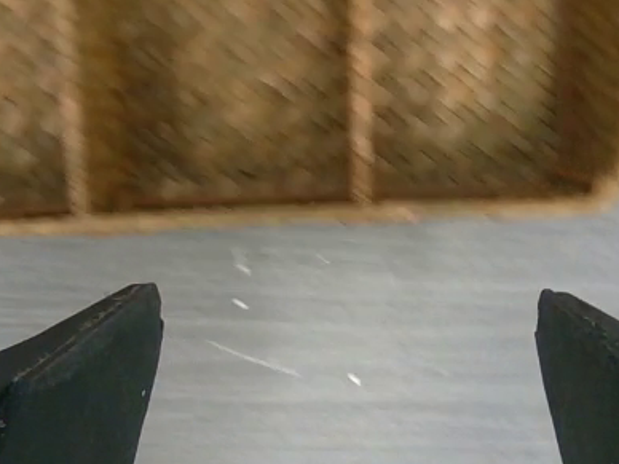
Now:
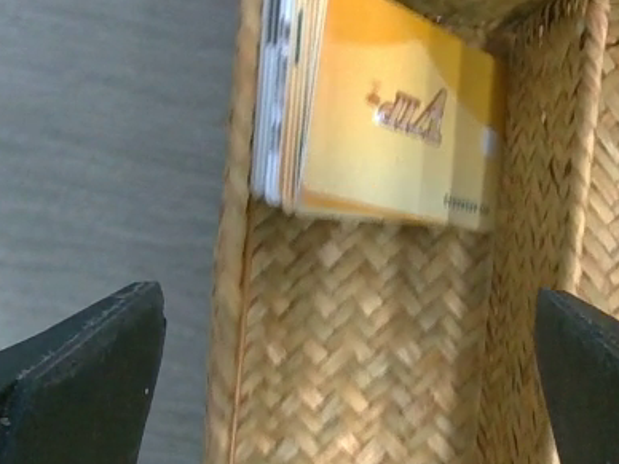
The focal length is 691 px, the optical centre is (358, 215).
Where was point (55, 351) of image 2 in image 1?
on the gripper
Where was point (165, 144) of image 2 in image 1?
out of view
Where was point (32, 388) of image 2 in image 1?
on the gripper
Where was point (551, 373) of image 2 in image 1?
on the gripper
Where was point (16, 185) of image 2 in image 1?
out of view
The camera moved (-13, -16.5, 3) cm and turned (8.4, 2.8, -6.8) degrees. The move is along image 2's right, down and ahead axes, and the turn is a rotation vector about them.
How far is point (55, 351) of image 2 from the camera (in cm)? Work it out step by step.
Match in image 1: it moves with the camera, so can't triangulate
Depth by eye ~ 10.2 cm
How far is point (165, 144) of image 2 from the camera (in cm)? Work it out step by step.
Match in image 1: out of view, so can't triangulate
Depth by eye ~ 21.5 cm
